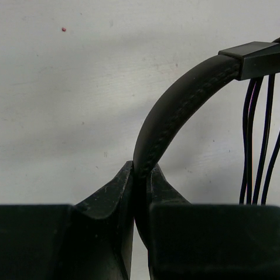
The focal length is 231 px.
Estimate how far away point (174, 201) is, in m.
0.08
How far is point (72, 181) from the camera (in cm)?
27.7
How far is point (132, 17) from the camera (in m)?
0.26
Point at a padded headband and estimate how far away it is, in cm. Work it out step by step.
Location: (185, 98)
Edge pixels: (132, 159), (227, 55)
Size in pixels = sqrt((227 - 132)**2 + (159 - 55)**2) = 141 px
Actual size ~ 6.6 cm
Distance = focal length * actual size / size in pixels = 231 * 6.6 / 141 = 10.8 cm
